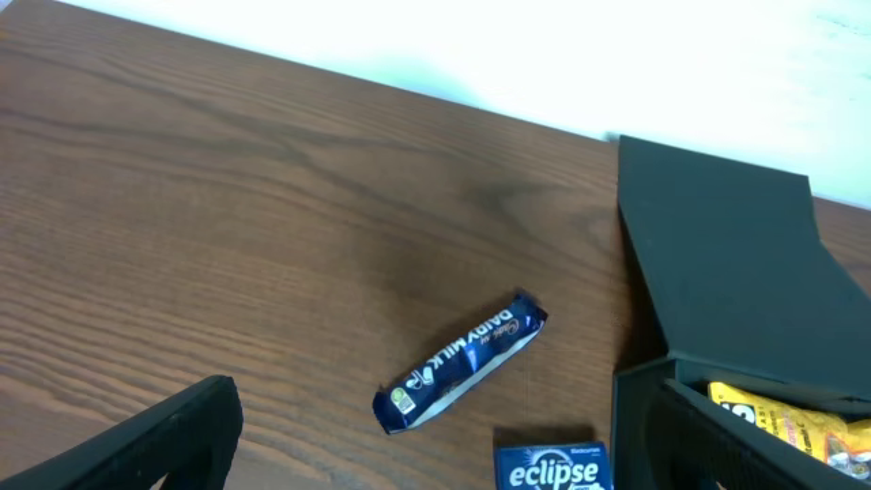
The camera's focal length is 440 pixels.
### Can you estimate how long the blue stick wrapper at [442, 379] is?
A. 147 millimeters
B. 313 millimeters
A

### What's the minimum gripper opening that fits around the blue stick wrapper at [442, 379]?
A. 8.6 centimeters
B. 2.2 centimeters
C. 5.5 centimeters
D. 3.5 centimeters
D

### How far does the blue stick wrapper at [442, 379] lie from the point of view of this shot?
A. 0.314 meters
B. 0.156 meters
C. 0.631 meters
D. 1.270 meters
A

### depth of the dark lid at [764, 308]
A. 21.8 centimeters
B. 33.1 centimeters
B

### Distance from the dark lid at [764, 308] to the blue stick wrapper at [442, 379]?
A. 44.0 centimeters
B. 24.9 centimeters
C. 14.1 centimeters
B

